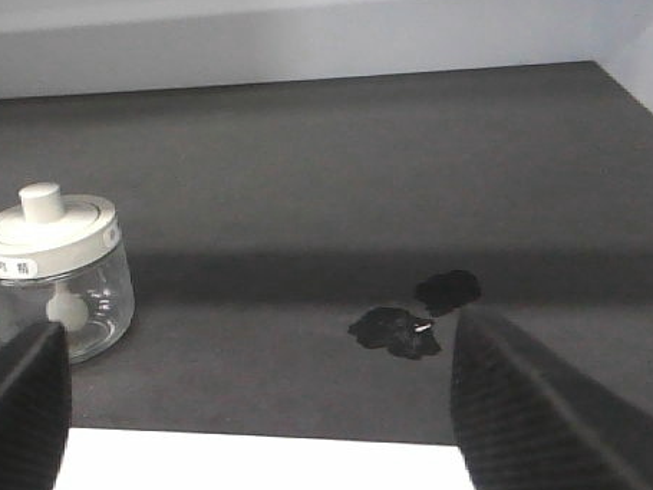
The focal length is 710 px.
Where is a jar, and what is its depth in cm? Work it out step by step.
Location: (52, 260)
Edge pixels: (34, 184), (77, 361)
Apparent size = sqrt((77 - 34)^2 + (361 - 184)^2) = 182 px
Real size ≈ 10.8 cm
Distance from the camera = focal length * real size / apparent size = 710 * 10.8 / 182 = 42.1 cm
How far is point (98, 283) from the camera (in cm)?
41.1
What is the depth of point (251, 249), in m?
0.54
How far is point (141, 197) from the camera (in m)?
0.66
